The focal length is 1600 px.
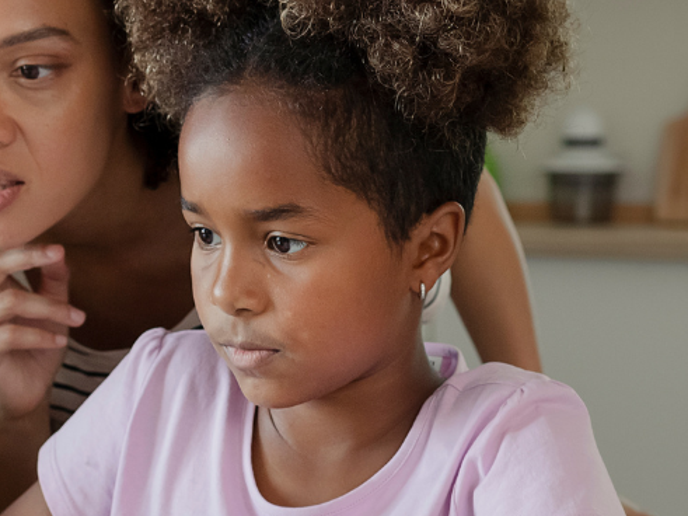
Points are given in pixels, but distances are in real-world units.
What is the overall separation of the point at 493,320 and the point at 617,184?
6.39ft

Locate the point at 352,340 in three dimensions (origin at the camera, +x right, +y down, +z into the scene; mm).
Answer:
(4, 46, 895)

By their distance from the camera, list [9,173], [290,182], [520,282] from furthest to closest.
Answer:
[520,282]
[9,173]
[290,182]

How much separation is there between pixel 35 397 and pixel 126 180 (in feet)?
0.59

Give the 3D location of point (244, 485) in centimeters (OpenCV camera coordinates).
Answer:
(-6, 14, 99)

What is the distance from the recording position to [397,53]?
87 cm

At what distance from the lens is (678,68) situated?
3311 millimetres

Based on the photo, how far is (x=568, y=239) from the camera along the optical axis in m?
2.88

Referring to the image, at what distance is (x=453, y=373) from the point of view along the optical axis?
41.0 inches

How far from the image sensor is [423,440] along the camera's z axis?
0.95 metres

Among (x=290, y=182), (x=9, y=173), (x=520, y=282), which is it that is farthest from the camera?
(x=520, y=282)

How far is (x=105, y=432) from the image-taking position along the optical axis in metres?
1.04

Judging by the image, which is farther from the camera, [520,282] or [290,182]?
[520,282]

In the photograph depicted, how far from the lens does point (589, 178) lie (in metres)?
3.24

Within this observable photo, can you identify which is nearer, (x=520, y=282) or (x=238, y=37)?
(x=238, y=37)

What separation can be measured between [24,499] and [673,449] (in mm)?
1986

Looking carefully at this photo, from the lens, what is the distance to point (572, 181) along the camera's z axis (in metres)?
3.25

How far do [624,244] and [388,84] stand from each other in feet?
6.57

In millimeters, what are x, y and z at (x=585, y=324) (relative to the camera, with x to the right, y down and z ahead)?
(425, 118, 2888)

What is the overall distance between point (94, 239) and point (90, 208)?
55 mm

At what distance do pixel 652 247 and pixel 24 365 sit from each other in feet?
5.86

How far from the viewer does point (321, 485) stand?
975 millimetres
